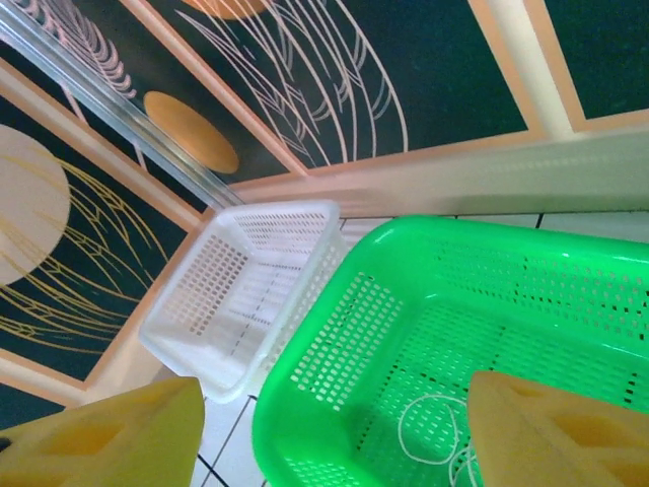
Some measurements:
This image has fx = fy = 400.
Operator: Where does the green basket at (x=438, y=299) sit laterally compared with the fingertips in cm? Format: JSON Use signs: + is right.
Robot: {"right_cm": 12}
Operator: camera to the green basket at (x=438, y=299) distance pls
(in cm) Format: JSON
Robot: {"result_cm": 43}
